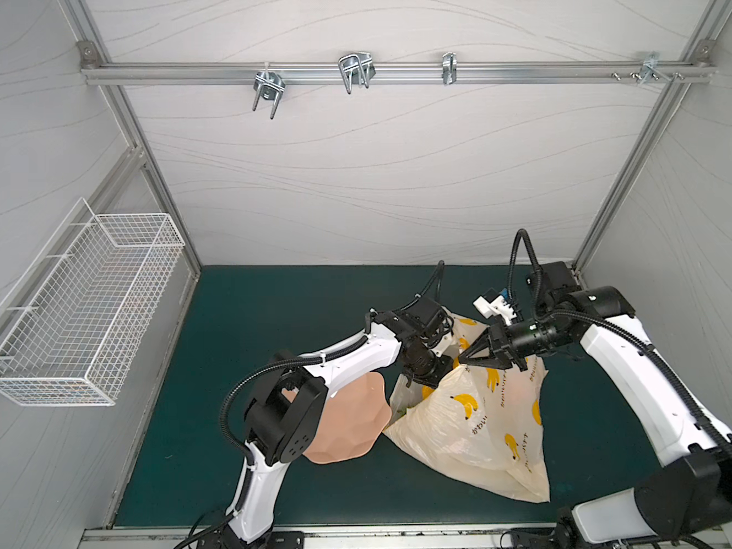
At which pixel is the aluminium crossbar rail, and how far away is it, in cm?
(93, 72), 79.3 cm
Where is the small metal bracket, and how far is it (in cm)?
(449, 71), 80.2 cm
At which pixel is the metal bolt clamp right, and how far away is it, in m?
(650, 69), 0.787 m
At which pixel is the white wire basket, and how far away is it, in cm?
(74, 324), 70.4 cm
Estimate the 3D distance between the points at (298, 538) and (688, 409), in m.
0.670
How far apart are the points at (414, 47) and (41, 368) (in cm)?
89.1
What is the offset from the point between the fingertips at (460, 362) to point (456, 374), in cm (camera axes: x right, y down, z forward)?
-0.9, 1.8, -1.3
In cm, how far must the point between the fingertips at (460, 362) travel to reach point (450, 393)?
5.9
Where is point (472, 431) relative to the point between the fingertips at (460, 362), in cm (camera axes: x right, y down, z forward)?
2.1, 12.2, -0.6
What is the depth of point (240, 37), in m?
0.799
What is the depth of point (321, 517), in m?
0.794
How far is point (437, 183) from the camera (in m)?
1.037
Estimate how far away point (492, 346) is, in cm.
64.6
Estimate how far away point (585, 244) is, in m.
1.215
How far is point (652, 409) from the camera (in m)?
0.468
